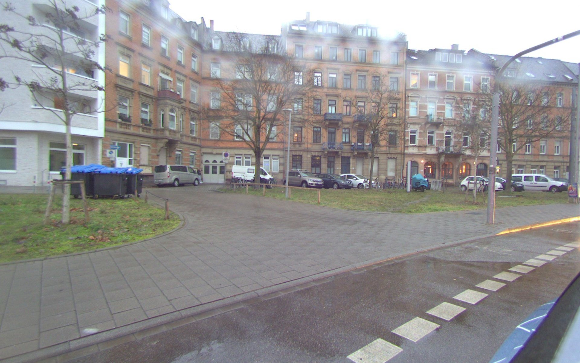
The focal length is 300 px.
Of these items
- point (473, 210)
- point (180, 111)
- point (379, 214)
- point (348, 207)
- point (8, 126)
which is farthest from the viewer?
point (180, 111)

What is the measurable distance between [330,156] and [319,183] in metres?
18.7

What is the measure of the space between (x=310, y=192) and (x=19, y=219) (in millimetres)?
15313

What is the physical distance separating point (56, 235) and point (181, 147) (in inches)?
1129

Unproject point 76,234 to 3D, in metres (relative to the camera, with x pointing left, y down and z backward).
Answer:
(4.45, 1.15, -6.36)

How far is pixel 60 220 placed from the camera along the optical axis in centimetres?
736

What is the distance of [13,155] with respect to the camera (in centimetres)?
2320

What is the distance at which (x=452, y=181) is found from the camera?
40.9 m

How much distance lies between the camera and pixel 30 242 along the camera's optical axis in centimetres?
565

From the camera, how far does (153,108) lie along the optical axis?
29579mm

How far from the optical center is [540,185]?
2889 cm

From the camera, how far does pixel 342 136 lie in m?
38.9

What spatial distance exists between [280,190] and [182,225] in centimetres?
1434

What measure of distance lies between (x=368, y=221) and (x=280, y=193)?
33.3 feet

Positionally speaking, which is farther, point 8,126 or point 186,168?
point 186,168

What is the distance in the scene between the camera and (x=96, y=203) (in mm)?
11825

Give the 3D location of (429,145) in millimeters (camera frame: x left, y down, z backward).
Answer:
(-19181, -4185, -40247)

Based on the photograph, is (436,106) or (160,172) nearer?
(160,172)

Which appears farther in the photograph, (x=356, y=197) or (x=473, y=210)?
(x=356, y=197)

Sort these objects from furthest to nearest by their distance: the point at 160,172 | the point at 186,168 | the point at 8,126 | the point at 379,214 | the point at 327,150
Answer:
the point at 327,150
the point at 186,168
the point at 160,172
the point at 8,126
the point at 379,214

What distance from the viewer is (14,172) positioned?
2132cm

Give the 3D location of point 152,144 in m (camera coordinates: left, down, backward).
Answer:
(13.18, -3.22, -29.63)

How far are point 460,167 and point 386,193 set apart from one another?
84.3ft
